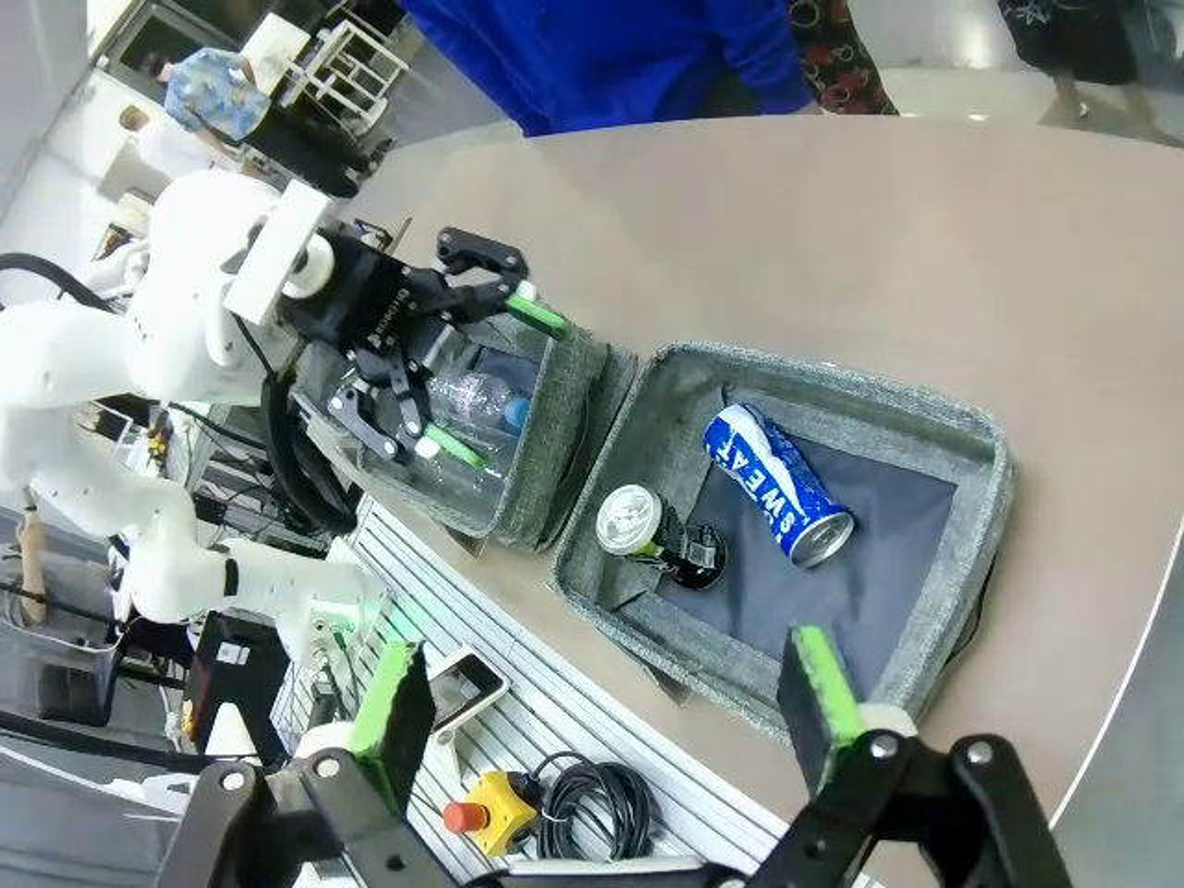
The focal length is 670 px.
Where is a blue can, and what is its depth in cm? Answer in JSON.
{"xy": [811, 526], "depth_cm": 42.7}
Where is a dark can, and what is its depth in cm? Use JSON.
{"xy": [639, 528], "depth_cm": 43.8}
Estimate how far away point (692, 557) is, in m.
0.480
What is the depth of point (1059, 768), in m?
0.304
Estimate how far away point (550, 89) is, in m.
0.881
